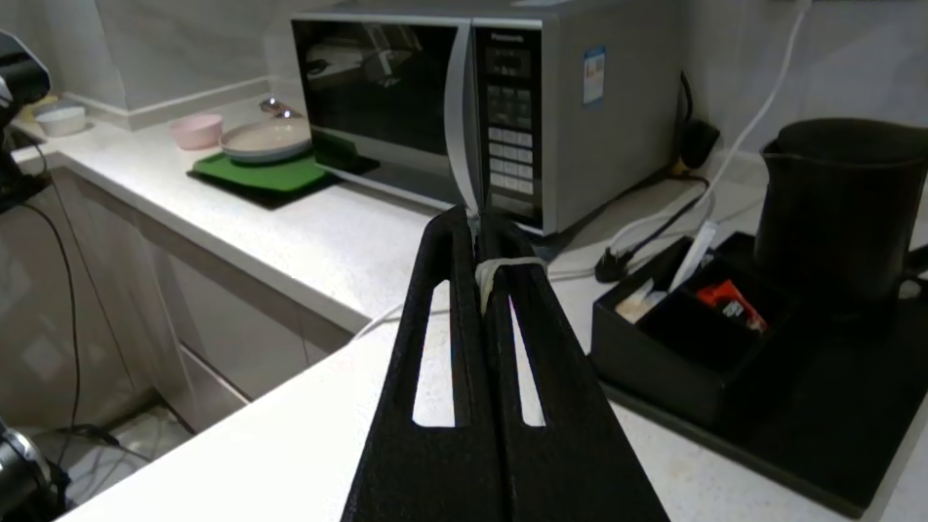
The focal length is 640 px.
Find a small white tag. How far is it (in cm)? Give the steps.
Location: (596, 56)
Edges: (593, 103), (595, 48)
Span in the image = √((595 - 593)² + (103 - 48)²) = 55 px
Physical span ≈ 6.3 cm
Distance from the camera = focal length × physical span / span in the image = 640 × 6.3 / 55 = 73.3 cm
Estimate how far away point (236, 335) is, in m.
1.14
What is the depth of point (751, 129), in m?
0.90
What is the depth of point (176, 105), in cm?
158.3
